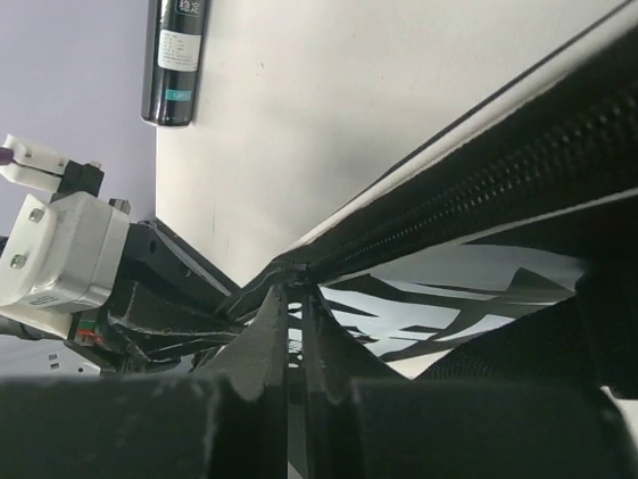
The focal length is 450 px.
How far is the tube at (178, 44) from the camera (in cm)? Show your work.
Physical size ~ 6.6 cm
Edges: (146, 42), (201, 46)
Apparent size = sqrt((201 - 146)**2 + (46 - 42)**2) = 55 px
Depth = focal length * physical size / apparent size = 450 * 6.6 / 55 = 54.0 cm
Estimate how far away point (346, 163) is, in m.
0.398
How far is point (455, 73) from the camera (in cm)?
30.4
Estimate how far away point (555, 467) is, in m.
0.029
